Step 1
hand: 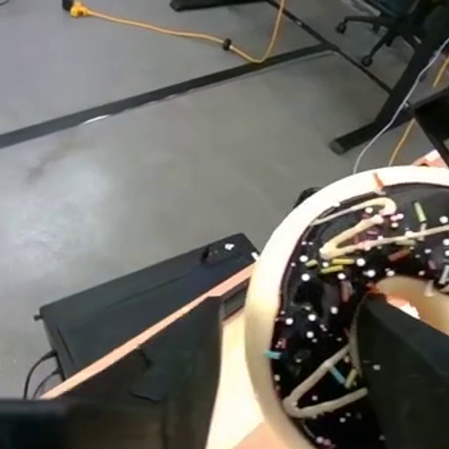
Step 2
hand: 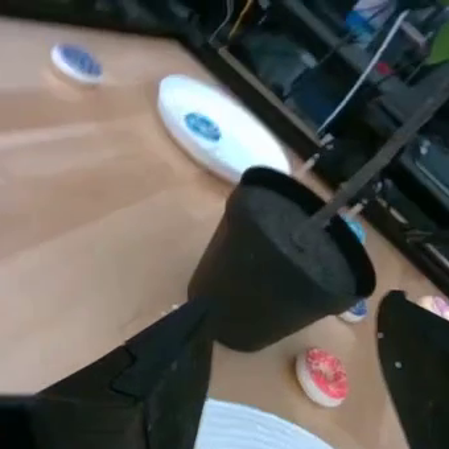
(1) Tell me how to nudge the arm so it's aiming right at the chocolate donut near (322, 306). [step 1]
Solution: right by 7 millimeters; up by 2 millimeters
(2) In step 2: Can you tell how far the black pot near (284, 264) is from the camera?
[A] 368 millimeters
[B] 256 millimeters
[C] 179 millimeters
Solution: [B] 256 millimeters
